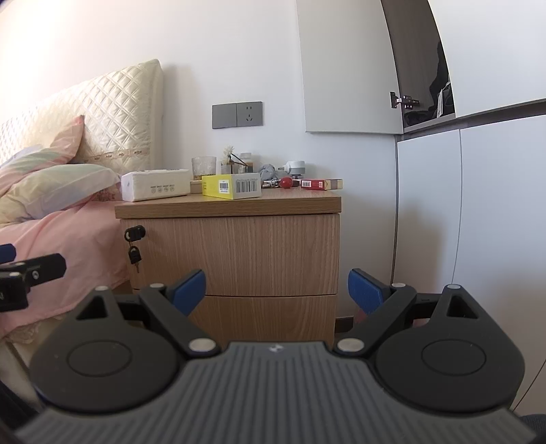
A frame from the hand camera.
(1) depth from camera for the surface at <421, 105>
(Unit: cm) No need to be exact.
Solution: 77 cm
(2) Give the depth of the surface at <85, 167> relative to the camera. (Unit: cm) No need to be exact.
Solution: 50 cm
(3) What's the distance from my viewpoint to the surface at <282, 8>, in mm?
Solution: 747 mm
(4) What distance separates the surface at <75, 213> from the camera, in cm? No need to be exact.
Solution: 43 cm
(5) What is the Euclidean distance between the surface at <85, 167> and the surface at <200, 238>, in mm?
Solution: 397 mm
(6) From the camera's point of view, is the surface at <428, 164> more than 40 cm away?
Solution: yes
